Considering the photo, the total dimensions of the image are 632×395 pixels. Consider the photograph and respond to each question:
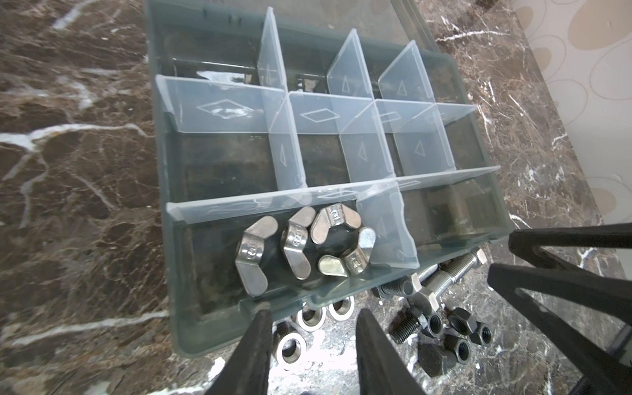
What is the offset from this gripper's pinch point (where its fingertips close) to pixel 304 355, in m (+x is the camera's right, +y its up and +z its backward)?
(-0.006, -0.061, -0.075)

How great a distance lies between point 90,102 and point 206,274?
0.446 ft

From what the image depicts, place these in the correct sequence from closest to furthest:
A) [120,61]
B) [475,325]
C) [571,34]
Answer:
[120,61]
[475,325]
[571,34]

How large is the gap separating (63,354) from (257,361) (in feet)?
0.44

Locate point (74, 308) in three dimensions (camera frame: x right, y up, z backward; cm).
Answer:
(-13.7, -6.0, -12.7)

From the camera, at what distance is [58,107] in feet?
0.47

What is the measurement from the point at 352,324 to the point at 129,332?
0.16 metres

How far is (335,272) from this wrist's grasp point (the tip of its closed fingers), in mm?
89

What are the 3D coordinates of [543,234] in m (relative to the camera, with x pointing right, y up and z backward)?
(0.151, -0.023, -0.147)

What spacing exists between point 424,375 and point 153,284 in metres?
0.24

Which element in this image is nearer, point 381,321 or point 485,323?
point 381,321

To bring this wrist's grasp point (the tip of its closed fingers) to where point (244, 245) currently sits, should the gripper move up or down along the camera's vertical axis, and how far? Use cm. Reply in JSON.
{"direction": "up", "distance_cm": 2.0}

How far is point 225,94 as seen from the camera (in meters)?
0.14

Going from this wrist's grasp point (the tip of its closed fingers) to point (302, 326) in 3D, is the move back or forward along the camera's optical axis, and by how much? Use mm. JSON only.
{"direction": "forward", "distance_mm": 67}

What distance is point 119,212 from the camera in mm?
145

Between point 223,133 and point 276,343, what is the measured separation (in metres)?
0.15

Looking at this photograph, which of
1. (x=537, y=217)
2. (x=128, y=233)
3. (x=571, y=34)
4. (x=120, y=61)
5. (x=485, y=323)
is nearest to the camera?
(x=128, y=233)

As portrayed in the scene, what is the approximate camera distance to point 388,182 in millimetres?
166

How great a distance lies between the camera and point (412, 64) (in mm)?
220

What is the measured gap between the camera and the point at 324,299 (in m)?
0.14

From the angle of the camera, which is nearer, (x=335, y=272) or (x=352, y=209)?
(x=335, y=272)

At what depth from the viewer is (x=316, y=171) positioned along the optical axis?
0.21 meters

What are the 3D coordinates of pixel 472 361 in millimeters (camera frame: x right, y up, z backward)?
(165, -161, -231)

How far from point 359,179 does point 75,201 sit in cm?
20.2

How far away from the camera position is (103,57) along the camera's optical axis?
0.532 feet

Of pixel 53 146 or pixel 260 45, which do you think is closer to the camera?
pixel 53 146

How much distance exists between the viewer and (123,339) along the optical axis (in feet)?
0.43
